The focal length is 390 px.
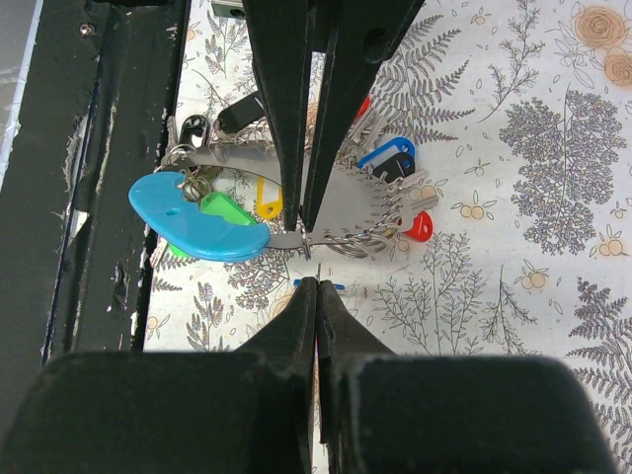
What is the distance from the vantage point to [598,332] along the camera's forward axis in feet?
0.825

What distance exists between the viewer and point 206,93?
1.002 ft

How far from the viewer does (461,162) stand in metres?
0.282

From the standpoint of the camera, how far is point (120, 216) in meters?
0.285

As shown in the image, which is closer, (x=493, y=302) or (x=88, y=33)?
(x=493, y=302)

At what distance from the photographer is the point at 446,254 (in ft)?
0.879

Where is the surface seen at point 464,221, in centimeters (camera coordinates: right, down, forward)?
(10.2, -1.4, 27.2)

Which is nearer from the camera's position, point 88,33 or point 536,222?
point 536,222

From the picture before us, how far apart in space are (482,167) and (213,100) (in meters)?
0.211

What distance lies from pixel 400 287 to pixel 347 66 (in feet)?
0.584

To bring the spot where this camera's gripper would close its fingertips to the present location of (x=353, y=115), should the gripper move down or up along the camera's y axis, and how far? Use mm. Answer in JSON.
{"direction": "up", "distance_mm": 60}

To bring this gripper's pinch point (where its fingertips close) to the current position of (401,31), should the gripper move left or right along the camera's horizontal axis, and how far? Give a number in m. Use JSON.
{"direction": "right", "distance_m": 0.024}

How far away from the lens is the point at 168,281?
273 millimetres

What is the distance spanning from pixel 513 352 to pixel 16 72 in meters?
0.437

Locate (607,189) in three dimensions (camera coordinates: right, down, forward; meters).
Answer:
(0.205, -0.037, 0.272)

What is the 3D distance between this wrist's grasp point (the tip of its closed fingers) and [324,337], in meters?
0.057

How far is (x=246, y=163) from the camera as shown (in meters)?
0.240

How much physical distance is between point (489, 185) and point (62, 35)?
365 millimetres

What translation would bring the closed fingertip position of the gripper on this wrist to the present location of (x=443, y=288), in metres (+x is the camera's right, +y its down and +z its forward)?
(0.085, 0.014, 0.114)

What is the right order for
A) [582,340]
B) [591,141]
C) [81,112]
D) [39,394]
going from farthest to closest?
[81,112] → [591,141] → [582,340] → [39,394]

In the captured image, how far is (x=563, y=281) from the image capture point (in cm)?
26.0

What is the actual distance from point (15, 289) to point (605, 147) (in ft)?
1.440

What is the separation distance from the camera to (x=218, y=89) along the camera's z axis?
12.03 inches

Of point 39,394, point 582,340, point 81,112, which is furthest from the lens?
point 81,112

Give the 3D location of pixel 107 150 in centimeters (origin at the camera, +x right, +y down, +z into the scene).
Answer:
(-16.5, -7.1, 29.8)

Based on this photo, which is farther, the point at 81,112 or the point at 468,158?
the point at 81,112

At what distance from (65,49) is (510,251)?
0.384 m
